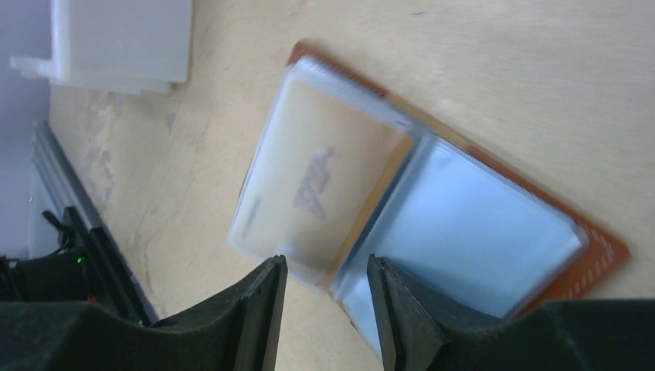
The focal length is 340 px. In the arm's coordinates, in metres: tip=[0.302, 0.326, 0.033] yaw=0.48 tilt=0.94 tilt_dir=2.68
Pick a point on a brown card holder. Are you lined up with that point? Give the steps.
Brown card holder: pixel (603, 256)
Where the gripper would land if lowered straight down: (331, 248)
Offset right in the picture ≈ 0.095 m
Offset up in the picture ≈ 0.011 m (as if seen from straight overhead; perspective puts the point's pixel below the landing spot)
Picture right, in the arm's axes = (cos(yaw), sin(yaw)) = (cos(0.48), sin(0.48)) = (0.887, 0.462)
Picture up, in the arm's axes = (-sin(yaw), cos(yaw)) = (-0.462, 0.887)
Move = offset right × picture right + offset up × picture up = 0.095 × (0.887, 0.462) + 0.011 × (-0.462, 0.887) = (0.079, 0.054) m
Goal = tip + move = (0.302, 0.326) + (0.079, 0.054) = (0.381, 0.380) m
Length of the move = √(0.079² + 0.054²) = 0.096 m
Lined up (within 0.02 m)? 0.096 ≥ 0.02, so no
